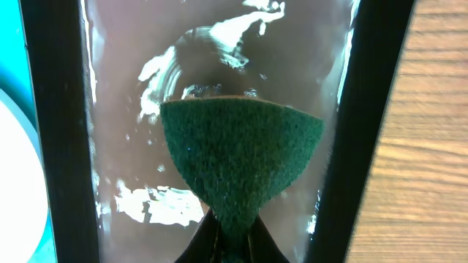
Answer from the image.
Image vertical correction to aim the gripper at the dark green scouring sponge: up
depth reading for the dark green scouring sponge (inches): 3
